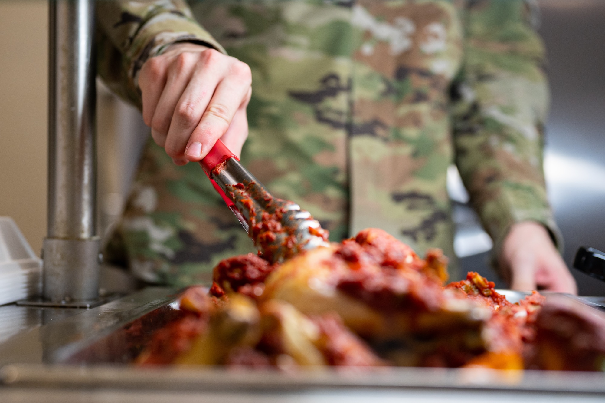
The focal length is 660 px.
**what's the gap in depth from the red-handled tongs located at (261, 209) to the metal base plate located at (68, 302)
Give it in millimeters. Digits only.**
77

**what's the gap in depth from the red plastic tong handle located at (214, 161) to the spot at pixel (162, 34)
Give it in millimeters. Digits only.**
94

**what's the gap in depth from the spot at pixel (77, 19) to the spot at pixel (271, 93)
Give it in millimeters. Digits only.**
237

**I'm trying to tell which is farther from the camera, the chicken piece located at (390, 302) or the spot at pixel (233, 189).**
spot at pixel (233, 189)

